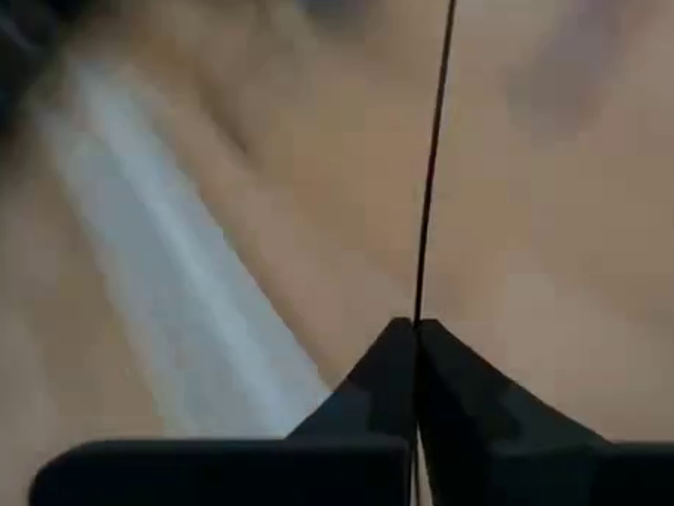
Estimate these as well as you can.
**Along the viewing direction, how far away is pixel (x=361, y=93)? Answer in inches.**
Roughly 14.3 in.

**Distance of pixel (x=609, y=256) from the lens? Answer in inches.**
8.3 in or so.

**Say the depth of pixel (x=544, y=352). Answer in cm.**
Around 21.1 cm.

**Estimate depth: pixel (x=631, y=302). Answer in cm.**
19.7 cm.

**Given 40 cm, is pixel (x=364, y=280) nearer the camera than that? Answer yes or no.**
Yes

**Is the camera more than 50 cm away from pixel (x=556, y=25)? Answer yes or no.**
No

